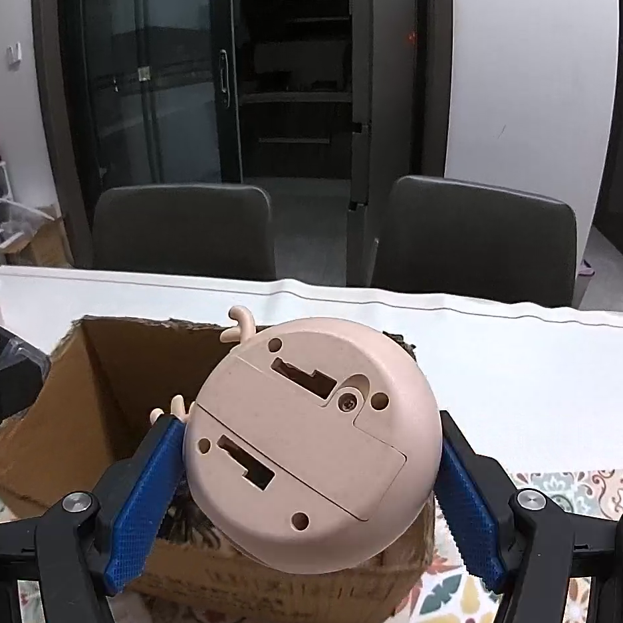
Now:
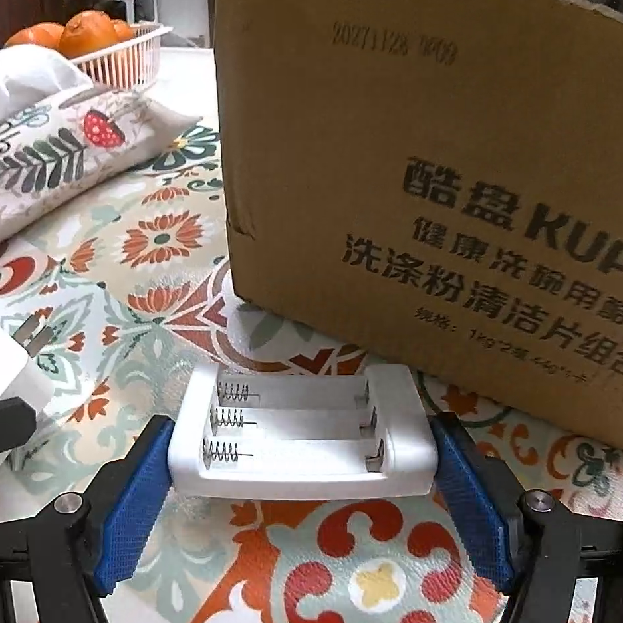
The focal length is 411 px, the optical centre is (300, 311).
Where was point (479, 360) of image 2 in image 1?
[206, 602]
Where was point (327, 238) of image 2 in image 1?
hidden
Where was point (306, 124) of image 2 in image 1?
hidden
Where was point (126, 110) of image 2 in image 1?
out of view
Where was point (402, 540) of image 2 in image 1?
out of view
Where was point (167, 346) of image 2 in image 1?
hidden
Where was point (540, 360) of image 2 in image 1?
[233, 604]
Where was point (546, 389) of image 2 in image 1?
[252, 611]
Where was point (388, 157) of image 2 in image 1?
hidden
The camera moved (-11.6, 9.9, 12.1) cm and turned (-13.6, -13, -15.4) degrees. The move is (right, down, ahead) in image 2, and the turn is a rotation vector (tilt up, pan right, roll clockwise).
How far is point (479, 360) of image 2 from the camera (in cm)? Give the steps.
Same point in image 1: (206, 602)
Lens distortion: too large to triangulate
Depth by eye ≈ 14.3 cm
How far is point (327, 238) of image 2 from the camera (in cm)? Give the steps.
Same point in image 1: hidden, so can't triangulate
Depth by eye ≈ 13.8 cm
